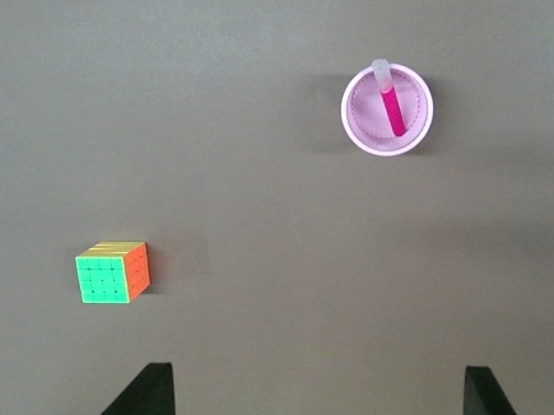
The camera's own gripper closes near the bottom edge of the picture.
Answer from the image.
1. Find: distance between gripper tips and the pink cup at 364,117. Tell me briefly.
Distance is 44.5 cm.
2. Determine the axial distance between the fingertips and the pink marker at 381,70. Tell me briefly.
Approximately 31.7 cm.
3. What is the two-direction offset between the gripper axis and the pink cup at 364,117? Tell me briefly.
You'd move 2.7 cm to the right and 13.2 cm up.
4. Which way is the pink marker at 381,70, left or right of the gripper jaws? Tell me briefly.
Right, judging by the image.
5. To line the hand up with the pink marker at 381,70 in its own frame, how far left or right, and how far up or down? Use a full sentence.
Move the gripper 3.9 cm to the right and 16.6 cm up.
